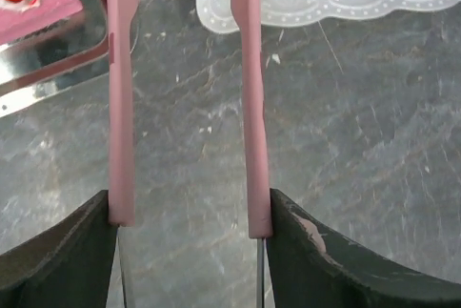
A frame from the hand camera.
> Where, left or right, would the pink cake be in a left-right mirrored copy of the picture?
Right.
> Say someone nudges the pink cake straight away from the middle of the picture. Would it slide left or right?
Left.
